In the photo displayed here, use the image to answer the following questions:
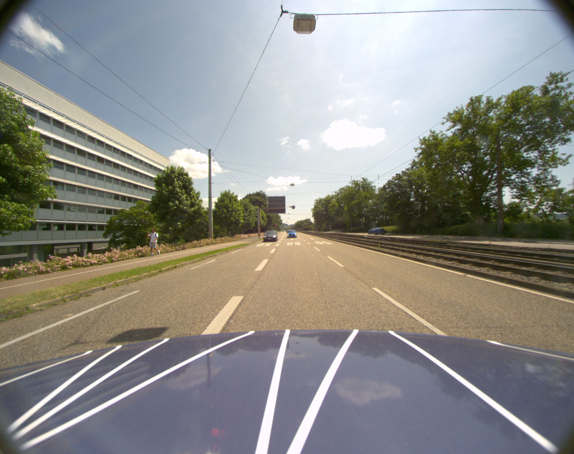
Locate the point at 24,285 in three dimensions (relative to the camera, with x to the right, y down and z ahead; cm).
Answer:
(-915, 194, 700)

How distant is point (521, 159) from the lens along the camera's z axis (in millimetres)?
24183

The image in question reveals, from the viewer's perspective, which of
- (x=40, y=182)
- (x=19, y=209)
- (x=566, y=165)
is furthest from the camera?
(x=566, y=165)

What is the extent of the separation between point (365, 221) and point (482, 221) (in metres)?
40.9

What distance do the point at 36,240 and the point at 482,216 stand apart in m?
62.6

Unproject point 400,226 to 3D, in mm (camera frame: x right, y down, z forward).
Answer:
(23492, -546, 42162)

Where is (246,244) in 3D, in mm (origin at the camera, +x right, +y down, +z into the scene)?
(-4473, 1635, 21580)

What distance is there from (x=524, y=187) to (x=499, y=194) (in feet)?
12.7

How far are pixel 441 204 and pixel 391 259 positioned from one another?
28468 mm

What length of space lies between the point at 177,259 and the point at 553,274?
16.8m

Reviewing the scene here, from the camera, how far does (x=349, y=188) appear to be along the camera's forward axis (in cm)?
7179

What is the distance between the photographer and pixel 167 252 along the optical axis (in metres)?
15.1

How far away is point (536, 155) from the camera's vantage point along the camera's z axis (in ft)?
71.2

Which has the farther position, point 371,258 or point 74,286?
point 371,258

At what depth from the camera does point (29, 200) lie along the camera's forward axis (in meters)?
7.90

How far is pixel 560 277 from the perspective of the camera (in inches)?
243

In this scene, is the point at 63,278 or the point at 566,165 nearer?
the point at 63,278

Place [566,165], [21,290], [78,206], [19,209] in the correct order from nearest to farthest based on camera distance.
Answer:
1. [21,290]
2. [19,209]
3. [566,165]
4. [78,206]

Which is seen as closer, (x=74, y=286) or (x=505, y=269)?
(x=74, y=286)

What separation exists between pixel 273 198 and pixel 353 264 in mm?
33167

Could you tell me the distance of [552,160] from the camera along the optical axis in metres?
23.1

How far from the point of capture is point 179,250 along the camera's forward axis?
54.0 ft

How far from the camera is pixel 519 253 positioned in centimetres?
1066
